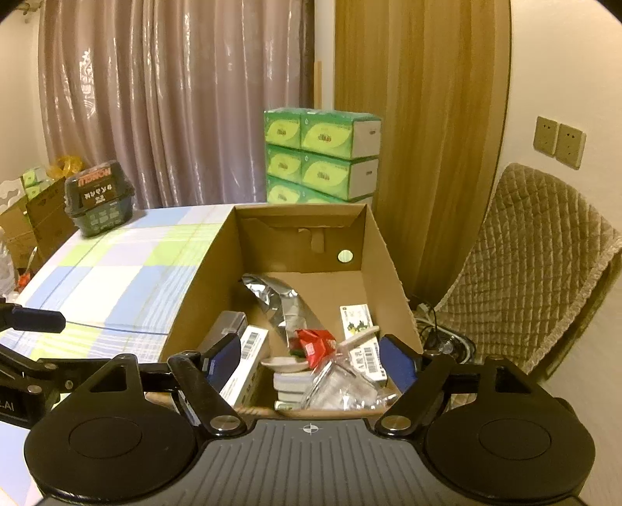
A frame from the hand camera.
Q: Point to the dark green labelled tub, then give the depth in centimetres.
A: (99,199), 59.8 centimeters
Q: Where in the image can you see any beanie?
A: The camera can't see the beanie from here.
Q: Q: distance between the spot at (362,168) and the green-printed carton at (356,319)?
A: Roughly 30.9 centimeters.
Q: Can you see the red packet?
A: yes
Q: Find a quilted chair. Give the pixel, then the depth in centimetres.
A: (537,265), 50.1 centimeters
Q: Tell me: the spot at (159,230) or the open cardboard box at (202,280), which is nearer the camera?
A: Going with the open cardboard box at (202,280).
